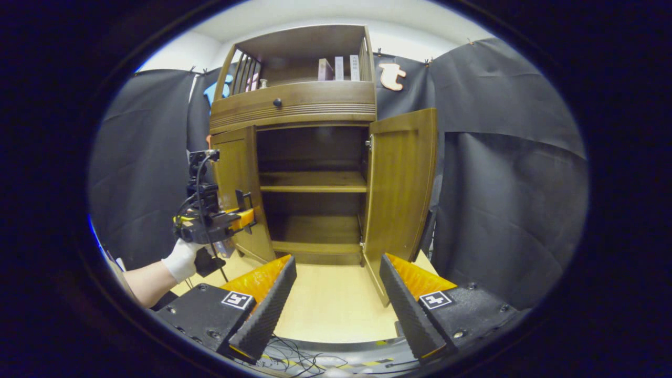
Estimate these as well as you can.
brown wooden shoe cabinet (x, y): (294, 102)
